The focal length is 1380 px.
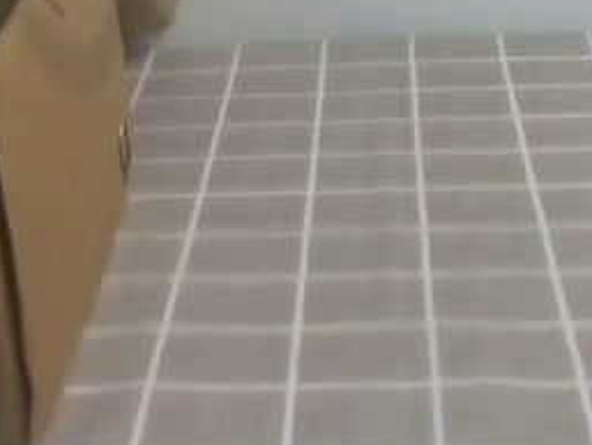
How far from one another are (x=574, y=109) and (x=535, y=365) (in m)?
0.242

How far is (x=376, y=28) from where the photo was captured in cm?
78.6

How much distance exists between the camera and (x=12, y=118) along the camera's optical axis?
0.412 metres

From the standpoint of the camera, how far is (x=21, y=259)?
1.380 feet

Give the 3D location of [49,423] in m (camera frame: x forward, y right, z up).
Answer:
(0.453, -0.081, -0.066)

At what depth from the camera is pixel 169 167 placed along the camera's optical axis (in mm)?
641

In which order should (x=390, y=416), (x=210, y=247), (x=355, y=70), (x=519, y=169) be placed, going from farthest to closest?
(x=355, y=70)
(x=519, y=169)
(x=210, y=247)
(x=390, y=416)

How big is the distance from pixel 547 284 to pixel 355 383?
0.330 ft

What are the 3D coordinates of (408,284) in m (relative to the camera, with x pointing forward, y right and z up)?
(0.530, 0.043, -0.024)

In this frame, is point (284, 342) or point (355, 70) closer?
point (284, 342)

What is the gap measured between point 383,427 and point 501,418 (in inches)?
1.50

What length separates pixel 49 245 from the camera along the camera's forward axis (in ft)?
1.492

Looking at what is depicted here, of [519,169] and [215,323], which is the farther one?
[519,169]

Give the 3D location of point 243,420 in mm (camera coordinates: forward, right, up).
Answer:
(451, -17, -65)

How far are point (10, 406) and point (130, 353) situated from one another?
0.229 ft

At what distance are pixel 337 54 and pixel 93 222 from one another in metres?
0.282

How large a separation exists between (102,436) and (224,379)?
0.049 meters

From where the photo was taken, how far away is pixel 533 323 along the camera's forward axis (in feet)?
1.640

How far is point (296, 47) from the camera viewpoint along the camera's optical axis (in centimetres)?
78.9

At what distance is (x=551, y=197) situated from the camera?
59.5 cm

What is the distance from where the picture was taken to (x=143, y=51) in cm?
79.0

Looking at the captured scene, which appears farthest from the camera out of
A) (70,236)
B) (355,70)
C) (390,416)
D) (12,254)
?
(355,70)

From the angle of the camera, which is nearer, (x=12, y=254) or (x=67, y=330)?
(x=12, y=254)
